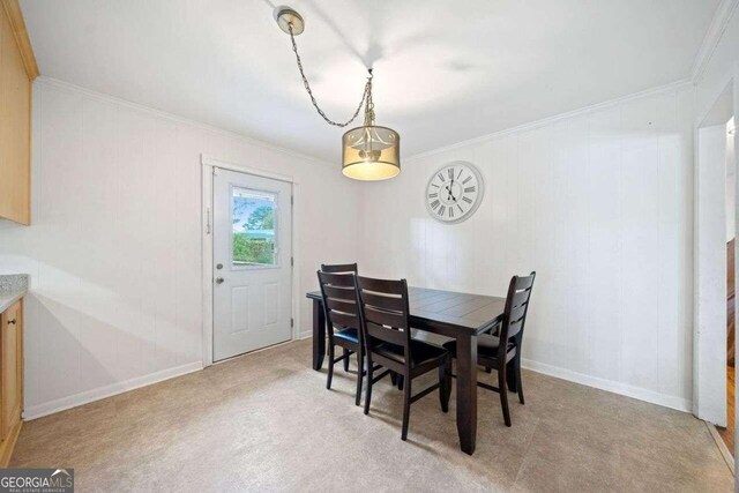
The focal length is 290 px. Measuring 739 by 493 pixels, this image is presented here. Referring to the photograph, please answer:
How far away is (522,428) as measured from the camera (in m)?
1.85

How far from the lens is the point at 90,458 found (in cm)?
159

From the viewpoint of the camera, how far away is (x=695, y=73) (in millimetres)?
1929

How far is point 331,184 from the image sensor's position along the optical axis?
3.98 m

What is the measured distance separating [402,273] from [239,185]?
2209mm

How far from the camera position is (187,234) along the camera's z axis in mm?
2693

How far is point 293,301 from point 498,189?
2.63m

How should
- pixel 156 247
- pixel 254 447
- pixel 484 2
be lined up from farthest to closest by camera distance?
pixel 156 247 → pixel 254 447 → pixel 484 2

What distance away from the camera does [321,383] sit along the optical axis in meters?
2.43

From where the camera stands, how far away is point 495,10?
58.0 inches

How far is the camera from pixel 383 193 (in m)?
4.05

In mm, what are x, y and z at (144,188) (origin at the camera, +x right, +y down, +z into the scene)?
(-1905, -490, 2457)

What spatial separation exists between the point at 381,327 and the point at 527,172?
212cm

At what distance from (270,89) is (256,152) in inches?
44.8

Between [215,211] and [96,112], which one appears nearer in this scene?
[96,112]

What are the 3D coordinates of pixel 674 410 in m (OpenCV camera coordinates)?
(2.17, 1.16, 2.05)

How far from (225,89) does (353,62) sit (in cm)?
104

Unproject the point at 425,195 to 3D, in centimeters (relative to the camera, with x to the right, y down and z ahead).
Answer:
(69, -63, 358)

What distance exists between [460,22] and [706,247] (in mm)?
2147

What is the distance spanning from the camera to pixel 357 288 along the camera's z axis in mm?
1929

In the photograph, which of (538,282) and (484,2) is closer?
(484,2)

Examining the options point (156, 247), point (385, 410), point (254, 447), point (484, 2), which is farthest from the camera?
point (156, 247)
